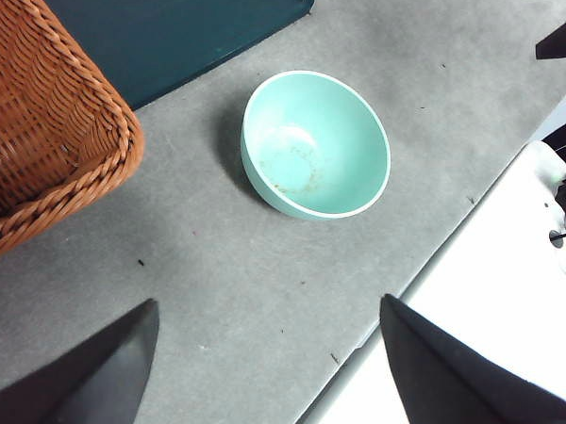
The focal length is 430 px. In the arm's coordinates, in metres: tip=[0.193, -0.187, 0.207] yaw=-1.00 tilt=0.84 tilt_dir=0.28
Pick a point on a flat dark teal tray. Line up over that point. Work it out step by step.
Flat dark teal tray: at (180, 27)
Spot straight below the gripper: (188, 363)
Gap right in the picture: about -0.031 m
Gap up in the picture: about 0.267 m
Picture right, in the arm's axes = (cos(yaw), sin(yaw)) = (cos(-1.00), sin(-1.00)) = (0.540, -0.841)
Picture up, in the arm's axes = (-sin(yaw), cos(yaw)) = (0.841, 0.540)
Move = gap right * picture right + gap up * picture up = -0.031 * (0.540, -0.841) + 0.267 * (0.841, 0.540) = (0.208, 0.170) m
Target = tip + move = (0.193, -0.187) + (0.208, 0.170) = (0.401, -0.017) m
Length of the move = sqrt(0.208^2 + 0.170^2) = 0.269 m
Already lined up (within 0.02 m)? 0.269 >= 0.02, so no
